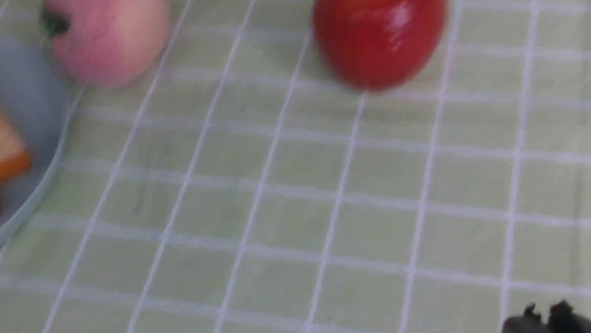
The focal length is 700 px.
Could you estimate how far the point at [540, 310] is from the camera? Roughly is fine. Approximately 36 cm
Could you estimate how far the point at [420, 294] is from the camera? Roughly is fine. Approximately 37 cm
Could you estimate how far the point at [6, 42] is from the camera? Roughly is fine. Approximately 50 cm
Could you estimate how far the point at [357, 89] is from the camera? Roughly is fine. Approximately 46 cm
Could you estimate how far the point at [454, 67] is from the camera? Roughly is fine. Approximately 46 cm
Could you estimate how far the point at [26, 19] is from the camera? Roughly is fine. Approximately 54 cm
